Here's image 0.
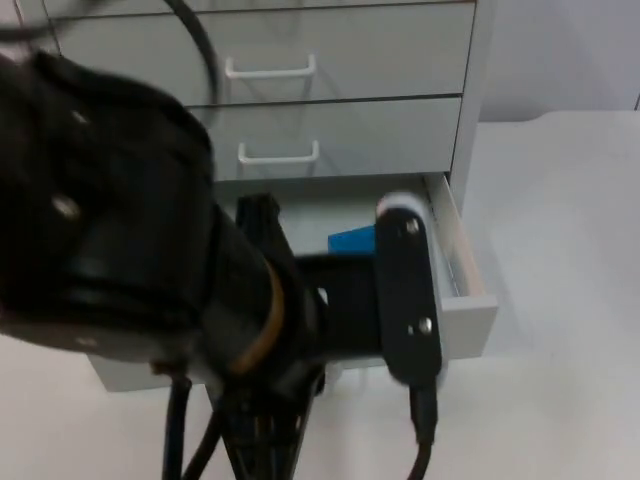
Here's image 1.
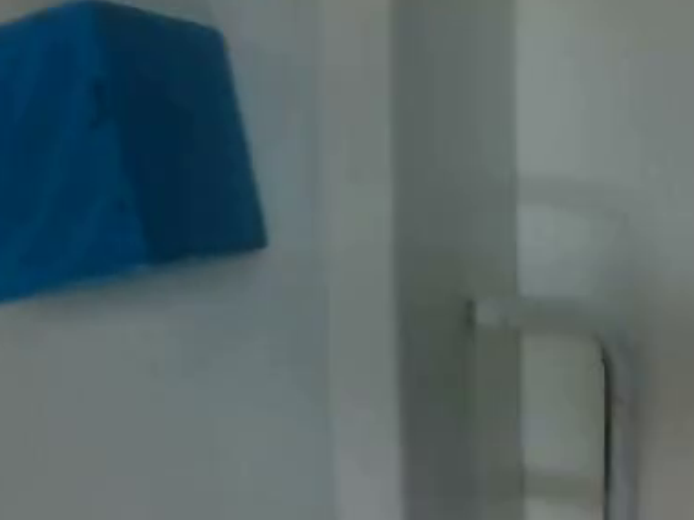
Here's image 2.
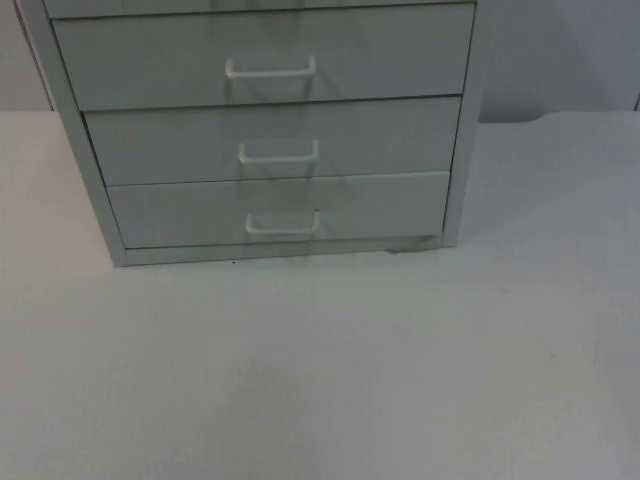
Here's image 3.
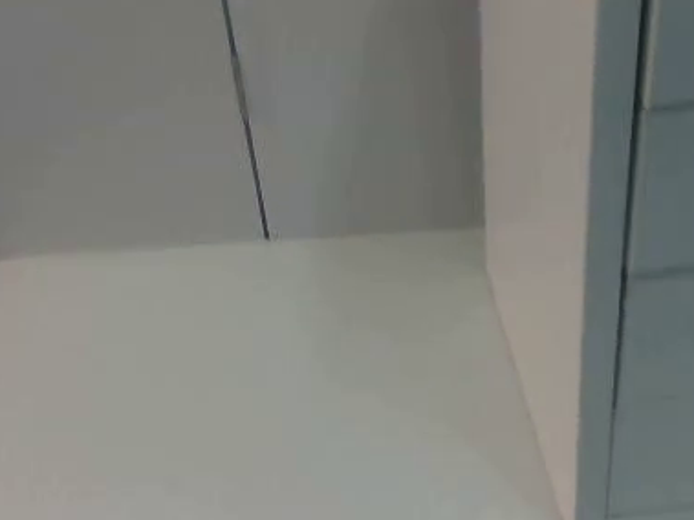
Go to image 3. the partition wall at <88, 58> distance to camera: 75.2 centimetres
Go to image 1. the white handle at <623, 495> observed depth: 22.3 centimetres
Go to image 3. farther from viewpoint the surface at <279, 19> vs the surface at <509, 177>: The surface at <279, 19>
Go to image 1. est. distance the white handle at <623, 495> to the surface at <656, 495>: 0.7 centimetres
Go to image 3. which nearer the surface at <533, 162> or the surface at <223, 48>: The surface at <533, 162>
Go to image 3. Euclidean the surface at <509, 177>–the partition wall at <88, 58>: 30.2 centimetres
